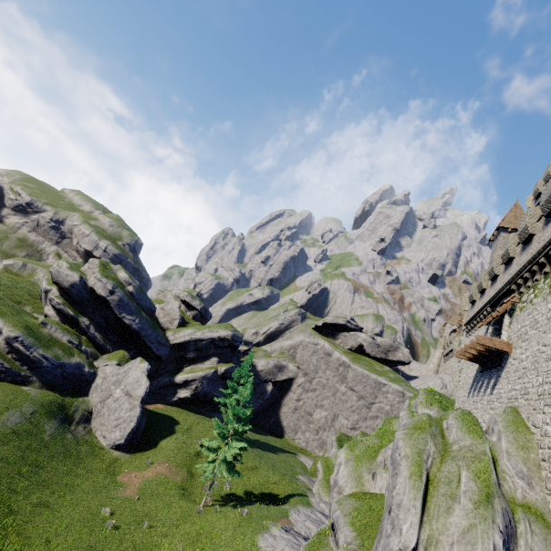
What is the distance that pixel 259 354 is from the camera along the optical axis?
5548cm

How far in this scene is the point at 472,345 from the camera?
1926 centimetres

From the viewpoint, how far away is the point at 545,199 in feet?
50.4

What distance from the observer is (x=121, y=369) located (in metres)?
35.5

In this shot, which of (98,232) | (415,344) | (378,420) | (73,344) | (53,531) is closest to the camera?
(53,531)

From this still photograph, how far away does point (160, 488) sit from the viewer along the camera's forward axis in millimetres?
26732

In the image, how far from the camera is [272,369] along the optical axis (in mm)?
52546

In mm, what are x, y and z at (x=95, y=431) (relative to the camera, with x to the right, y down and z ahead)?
(-19239, 16707, 31409)

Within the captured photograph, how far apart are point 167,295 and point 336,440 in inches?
1475

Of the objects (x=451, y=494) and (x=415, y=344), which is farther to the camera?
(x=415, y=344)

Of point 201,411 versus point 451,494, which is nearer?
point 451,494

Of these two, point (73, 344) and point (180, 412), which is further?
point (180, 412)

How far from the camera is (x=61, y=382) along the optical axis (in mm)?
32679

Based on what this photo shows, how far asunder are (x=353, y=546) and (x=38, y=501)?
71.3 ft

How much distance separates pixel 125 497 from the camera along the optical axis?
24594 millimetres

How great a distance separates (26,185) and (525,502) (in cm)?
8481

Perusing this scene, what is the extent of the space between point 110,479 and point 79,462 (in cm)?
308

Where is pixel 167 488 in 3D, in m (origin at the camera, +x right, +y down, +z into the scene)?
(-9.88, 19.47, 26.97)

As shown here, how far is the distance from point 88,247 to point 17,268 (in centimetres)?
1358

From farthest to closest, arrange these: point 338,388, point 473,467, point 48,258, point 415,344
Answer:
point 415,344
point 48,258
point 338,388
point 473,467

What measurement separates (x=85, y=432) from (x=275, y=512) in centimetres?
2122

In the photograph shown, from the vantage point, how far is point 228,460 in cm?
2431

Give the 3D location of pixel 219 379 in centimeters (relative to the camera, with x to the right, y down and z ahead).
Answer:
(-848, 1577, 4427)
